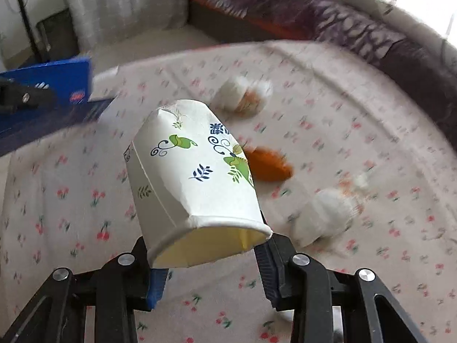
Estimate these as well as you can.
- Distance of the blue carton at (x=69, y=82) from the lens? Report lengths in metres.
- About 0.157 metres
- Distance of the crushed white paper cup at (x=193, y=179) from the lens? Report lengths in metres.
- About 0.075 metres
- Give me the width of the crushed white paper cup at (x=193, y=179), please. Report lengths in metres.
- About 0.049 metres
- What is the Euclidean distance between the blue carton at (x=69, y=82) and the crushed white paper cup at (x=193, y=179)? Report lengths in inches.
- About 6.4 inches
